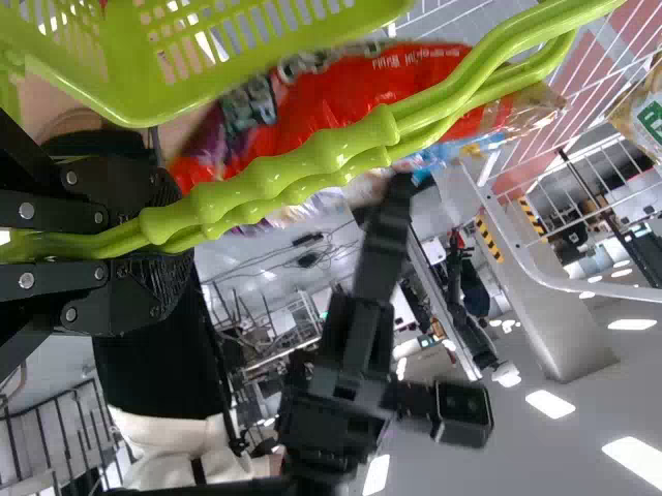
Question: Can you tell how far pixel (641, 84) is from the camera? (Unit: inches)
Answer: 17.4

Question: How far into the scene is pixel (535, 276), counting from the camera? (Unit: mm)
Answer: 502

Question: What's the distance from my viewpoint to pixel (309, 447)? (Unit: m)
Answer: 0.380

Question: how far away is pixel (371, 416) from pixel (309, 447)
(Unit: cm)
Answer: 7.6

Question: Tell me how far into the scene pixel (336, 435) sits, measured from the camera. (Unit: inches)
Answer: 14.7

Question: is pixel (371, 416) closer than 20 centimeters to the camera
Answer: no

